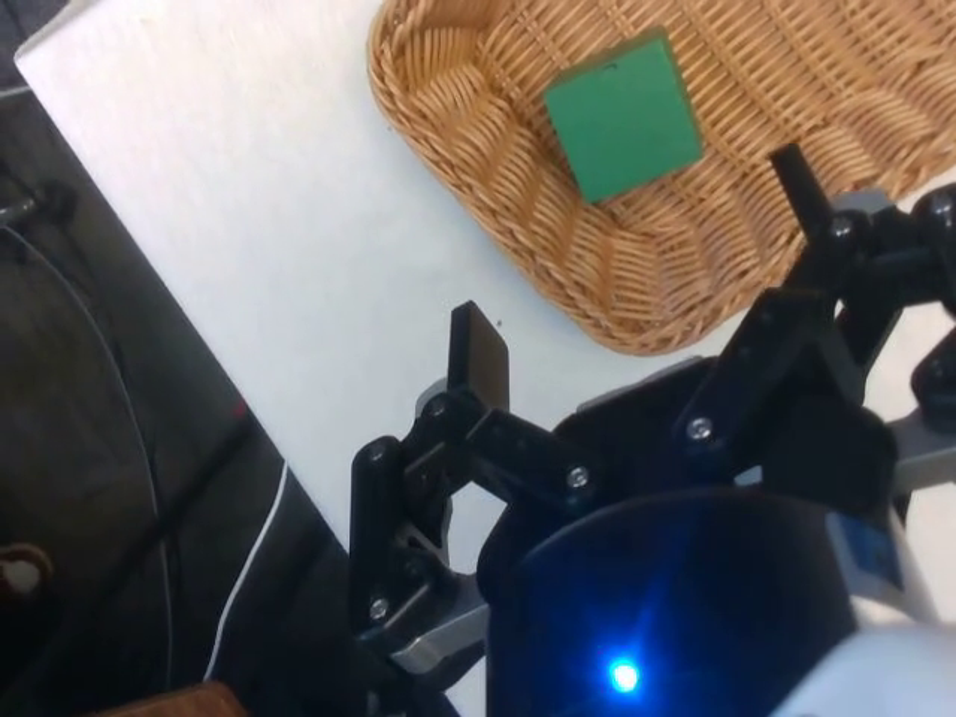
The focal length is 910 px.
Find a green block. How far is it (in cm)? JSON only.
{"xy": [623, 117], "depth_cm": 36.0}
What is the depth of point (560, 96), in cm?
36.2
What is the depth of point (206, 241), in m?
0.50
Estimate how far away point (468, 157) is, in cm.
39.2
